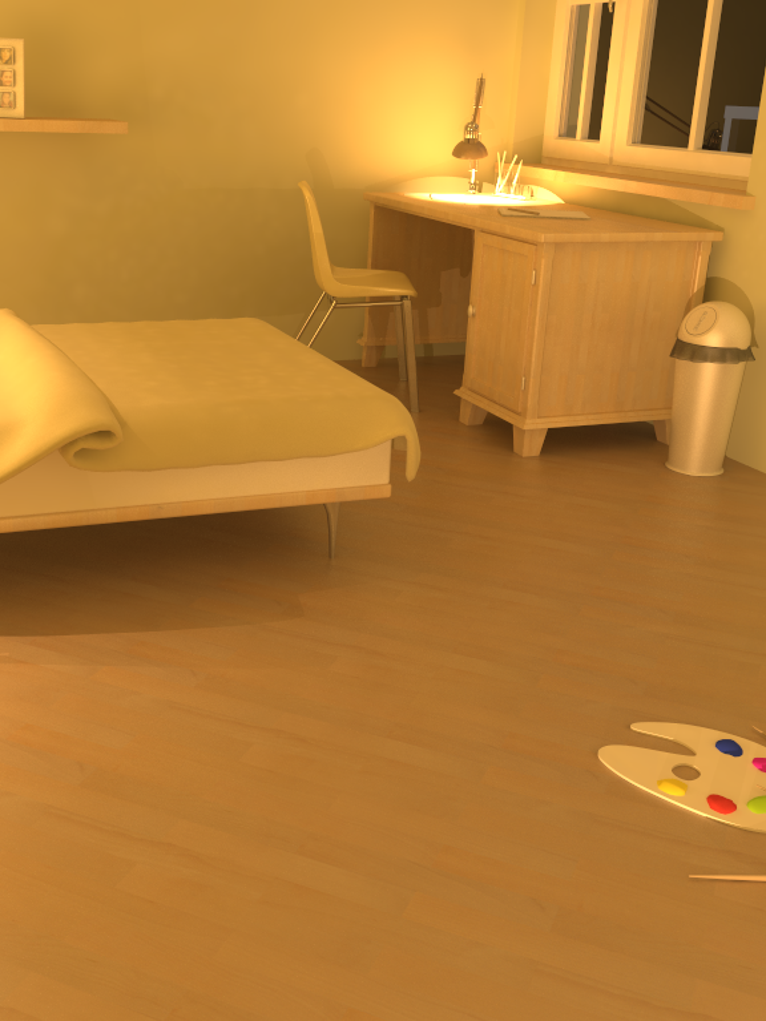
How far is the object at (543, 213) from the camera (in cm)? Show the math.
Edges: (498, 210), (588, 215)
Actual size ≈ 31.4 cm
Apparent size = √((588 − 498)² + (215 − 210)²) = 90 px
Focal length ≈ 1180 px
Distance = focal length × actual size ÷ apparent size = 1180 × 31.4 ÷ 90 = 411.7 cm
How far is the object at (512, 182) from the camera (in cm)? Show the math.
Edges: (493, 193), (535, 193)
Actual size ≈ 17.3 cm
Apparent size = 535 − 493 = 42 px
Distance = focal length × actual size ÷ apparent size = 1180 × 17.3 ÷ 42 = 486.0 cm
